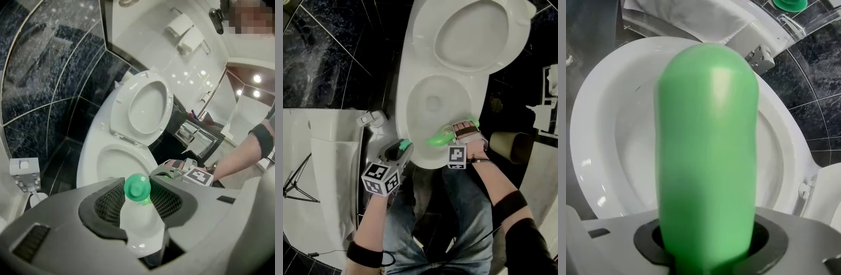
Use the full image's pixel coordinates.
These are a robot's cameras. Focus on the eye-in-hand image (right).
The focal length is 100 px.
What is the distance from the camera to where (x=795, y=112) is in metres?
0.370

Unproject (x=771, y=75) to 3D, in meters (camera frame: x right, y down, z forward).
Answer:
(0.271, -0.263, 0.332)

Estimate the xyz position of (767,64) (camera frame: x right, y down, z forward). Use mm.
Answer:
(176, -213, 225)

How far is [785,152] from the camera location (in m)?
0.202

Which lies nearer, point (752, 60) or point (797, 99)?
point (752, 60)

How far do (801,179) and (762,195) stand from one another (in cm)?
11.9

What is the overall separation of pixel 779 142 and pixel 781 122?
0.054 m

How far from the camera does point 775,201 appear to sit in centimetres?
18.8

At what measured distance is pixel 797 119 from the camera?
1.256ft

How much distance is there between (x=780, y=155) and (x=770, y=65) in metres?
0.254

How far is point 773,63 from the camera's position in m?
0.214

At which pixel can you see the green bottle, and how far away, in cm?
(706, 150), 4.5 cm

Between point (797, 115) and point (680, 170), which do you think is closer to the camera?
point (680, 170)

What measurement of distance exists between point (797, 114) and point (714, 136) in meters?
0.553

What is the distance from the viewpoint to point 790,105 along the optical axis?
36.2 centimetres

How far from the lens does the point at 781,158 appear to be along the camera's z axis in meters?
0.215

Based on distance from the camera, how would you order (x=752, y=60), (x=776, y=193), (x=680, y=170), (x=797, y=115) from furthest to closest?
(x=797, y=115)
(x=752, y=60)
(x=776, y=193)
(x=680, y=170)

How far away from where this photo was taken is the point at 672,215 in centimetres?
4.5
